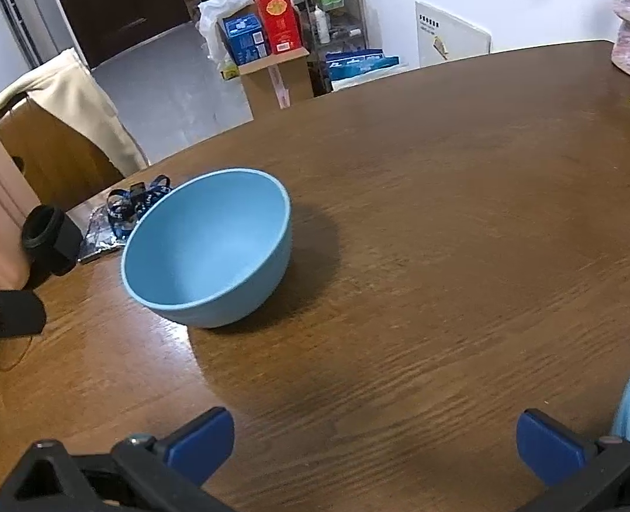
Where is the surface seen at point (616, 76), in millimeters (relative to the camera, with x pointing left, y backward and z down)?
(-449, -514, -300)

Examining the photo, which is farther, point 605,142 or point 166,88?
point 166,88

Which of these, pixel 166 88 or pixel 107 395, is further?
pixel 166 88

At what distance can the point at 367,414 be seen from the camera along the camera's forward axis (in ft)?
0.92

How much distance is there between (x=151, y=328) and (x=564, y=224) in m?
0.39

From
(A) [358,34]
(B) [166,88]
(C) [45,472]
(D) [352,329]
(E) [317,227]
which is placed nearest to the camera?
(C) [45,472]

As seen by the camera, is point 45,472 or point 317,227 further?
point 317,227

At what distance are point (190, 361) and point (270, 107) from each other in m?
1.74

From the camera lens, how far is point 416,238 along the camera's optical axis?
1.219 ft

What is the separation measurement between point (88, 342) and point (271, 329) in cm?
19.8

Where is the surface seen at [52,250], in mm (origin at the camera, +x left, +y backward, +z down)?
(305, -437, -15)

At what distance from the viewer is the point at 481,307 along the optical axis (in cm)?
31.3

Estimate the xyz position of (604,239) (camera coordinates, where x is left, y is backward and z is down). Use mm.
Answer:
(-256, -327, -22)

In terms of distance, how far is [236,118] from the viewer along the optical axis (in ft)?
7.15

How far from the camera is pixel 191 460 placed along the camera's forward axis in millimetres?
99

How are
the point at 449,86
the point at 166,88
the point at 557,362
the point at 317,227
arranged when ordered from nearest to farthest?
the point at 557,362
the point at 317,227
the point at 449,86
the point at 166,88

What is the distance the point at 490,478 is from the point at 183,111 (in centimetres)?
263.0

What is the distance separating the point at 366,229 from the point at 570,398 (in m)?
0.23

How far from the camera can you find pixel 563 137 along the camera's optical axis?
43.0 cm

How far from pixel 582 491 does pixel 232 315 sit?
11.01 inches

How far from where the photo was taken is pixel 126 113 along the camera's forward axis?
9.070 ft

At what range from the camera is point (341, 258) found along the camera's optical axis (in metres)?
0.38

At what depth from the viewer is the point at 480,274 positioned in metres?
0.33
